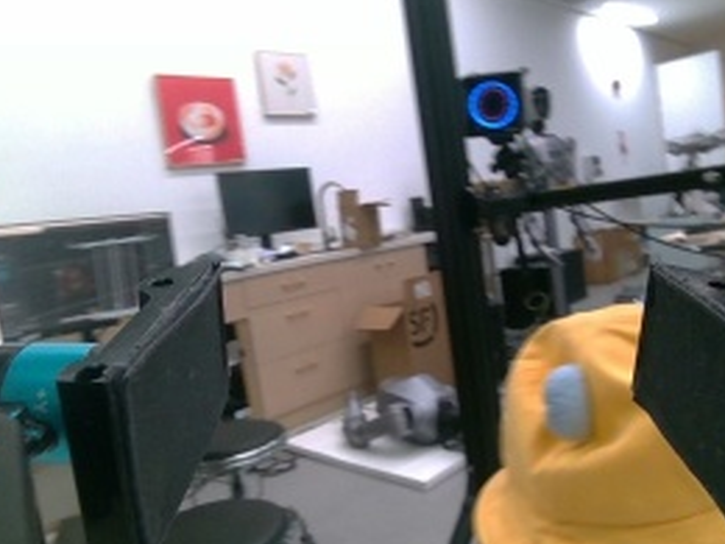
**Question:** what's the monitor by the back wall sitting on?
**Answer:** it's sitting on the long counter with wooden drawers.

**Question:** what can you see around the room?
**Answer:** there are monitors, wall pictures, cardboard boxes, a counter with drawers, round black stools, a black metal frame and some robotic-looking equipment.

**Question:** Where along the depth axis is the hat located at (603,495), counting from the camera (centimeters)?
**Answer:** 32 centimetres

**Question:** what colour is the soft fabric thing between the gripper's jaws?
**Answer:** it's yellow-orange with a light blue patch.

